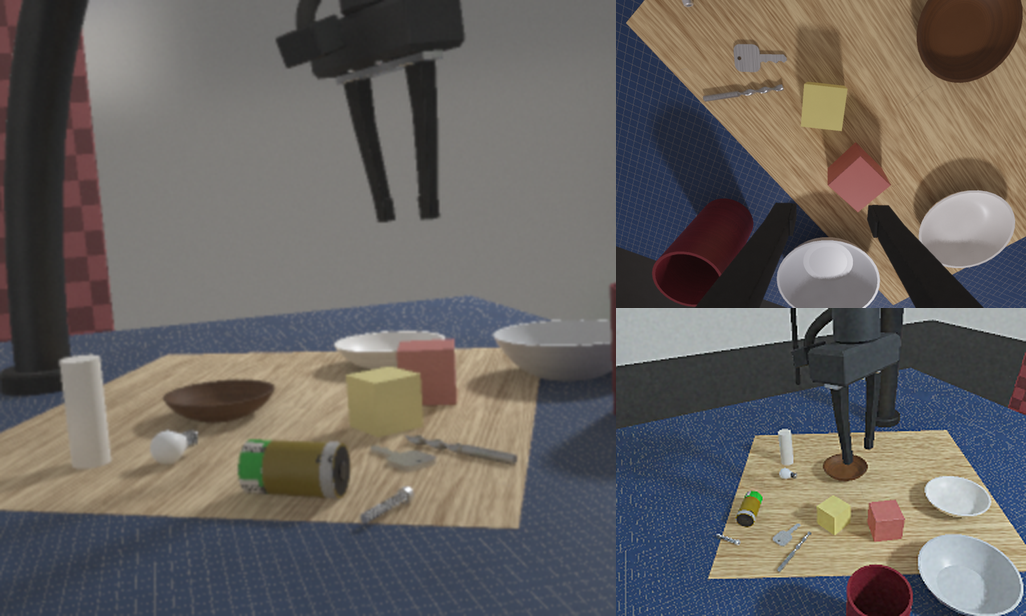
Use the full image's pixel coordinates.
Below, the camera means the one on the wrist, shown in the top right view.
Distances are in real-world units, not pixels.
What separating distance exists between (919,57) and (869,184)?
14.1 centimetres

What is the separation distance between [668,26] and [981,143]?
36.3 cm

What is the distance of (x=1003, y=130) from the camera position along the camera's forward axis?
10.69 inches

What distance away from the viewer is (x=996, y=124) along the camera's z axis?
10.61 inches

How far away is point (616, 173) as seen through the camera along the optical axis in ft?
1.001

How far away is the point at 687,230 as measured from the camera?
257 millimetres

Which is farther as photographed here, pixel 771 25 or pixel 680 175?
pixel 680 175

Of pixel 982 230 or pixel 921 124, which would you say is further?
pixel 982 230

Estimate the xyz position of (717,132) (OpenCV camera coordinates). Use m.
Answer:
(-0.123, -0.025, 0.283)

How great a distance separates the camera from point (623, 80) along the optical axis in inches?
10.47

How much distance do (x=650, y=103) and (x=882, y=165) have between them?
0.279m

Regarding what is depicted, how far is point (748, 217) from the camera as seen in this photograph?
31.0 centimetres

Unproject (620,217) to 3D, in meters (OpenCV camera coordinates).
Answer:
(-0.274, 0.087, 0.328)

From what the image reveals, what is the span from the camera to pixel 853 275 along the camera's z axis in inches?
13.30

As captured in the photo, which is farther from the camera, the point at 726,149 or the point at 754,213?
the point at 754,213

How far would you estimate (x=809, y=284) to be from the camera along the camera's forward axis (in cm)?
34.3

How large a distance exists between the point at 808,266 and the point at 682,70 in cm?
29.4
